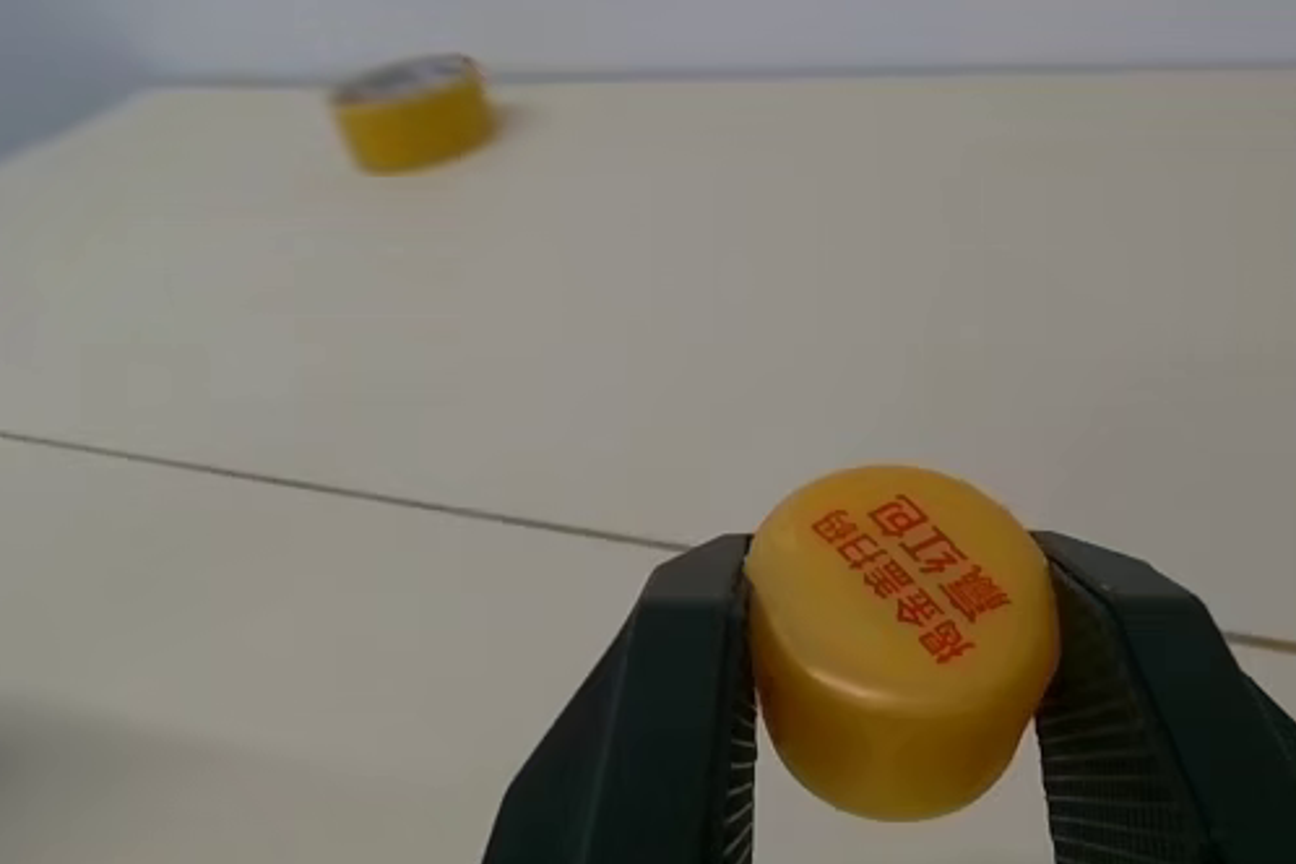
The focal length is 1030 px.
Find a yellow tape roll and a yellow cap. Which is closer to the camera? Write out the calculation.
Yellow tape roll: at (409, 115), depth ~ 54.3 cm
Yellow cap: at (901, 618), depth ~ 8.1 cm
Compare the depths: 8.1 < 54.3
Closer: yellow cap
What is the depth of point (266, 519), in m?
0.33
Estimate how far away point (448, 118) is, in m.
0.55
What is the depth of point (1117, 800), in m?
0.07
